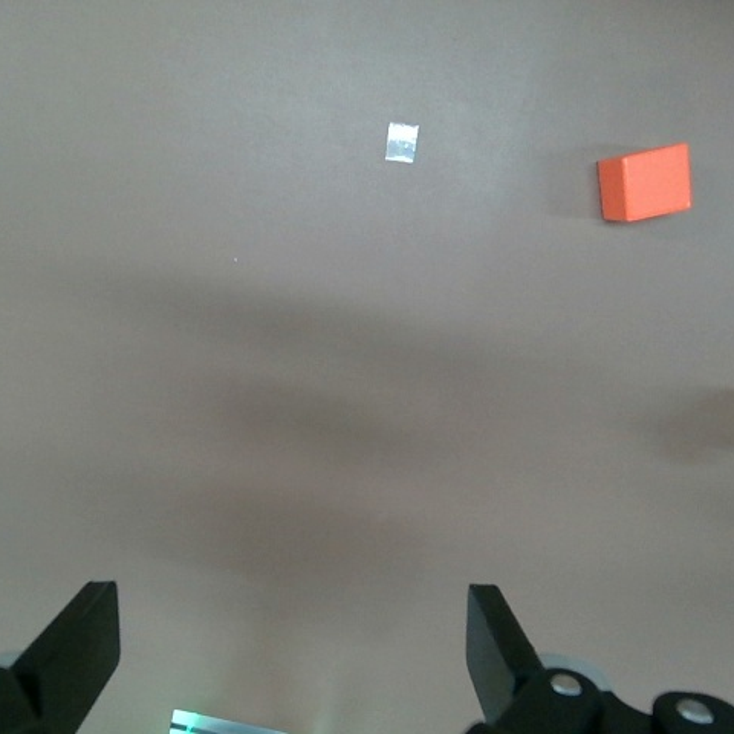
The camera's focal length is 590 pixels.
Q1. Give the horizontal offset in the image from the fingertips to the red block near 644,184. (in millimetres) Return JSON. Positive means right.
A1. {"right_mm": 251}

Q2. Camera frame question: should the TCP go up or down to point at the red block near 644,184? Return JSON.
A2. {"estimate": "up"}

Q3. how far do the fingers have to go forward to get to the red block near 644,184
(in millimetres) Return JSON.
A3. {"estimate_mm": 307}

